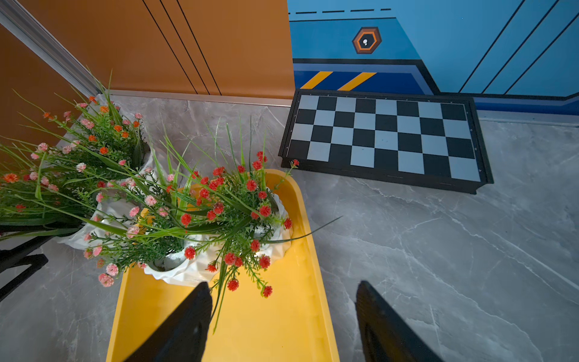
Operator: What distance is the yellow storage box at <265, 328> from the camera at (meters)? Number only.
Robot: 0.272
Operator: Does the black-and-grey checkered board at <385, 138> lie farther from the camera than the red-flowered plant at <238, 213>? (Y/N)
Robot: Y
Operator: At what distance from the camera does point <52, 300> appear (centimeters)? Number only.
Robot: 33.5
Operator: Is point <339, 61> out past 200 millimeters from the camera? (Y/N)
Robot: Y
